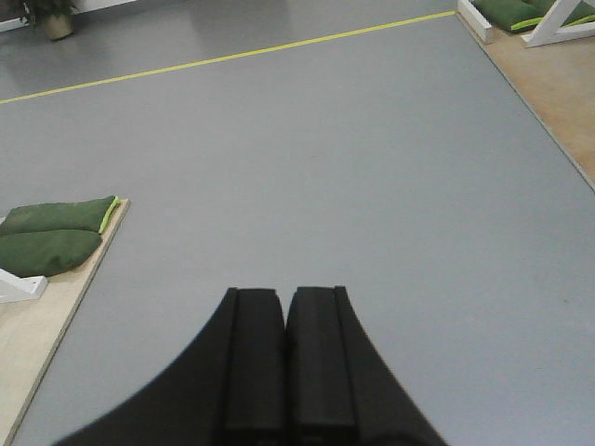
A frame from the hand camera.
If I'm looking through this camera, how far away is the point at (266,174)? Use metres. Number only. 1.67
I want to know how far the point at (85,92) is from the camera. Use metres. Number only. 2.80
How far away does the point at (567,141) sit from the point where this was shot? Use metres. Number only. 1.41
